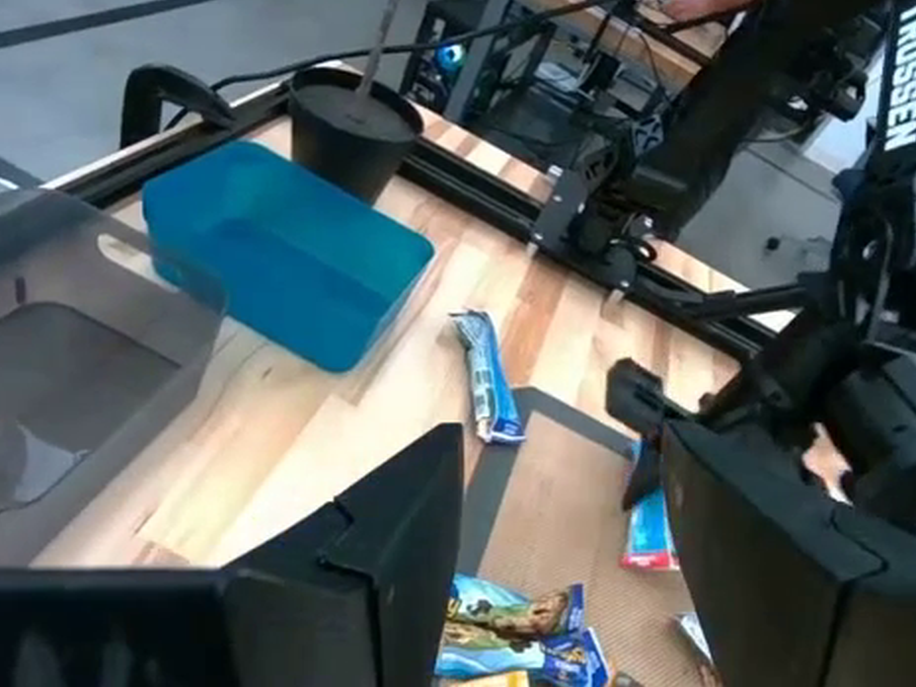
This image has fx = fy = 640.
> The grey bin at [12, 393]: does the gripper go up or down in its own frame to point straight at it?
down
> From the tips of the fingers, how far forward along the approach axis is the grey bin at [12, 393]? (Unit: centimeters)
about 23.1 centimeters
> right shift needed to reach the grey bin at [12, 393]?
no
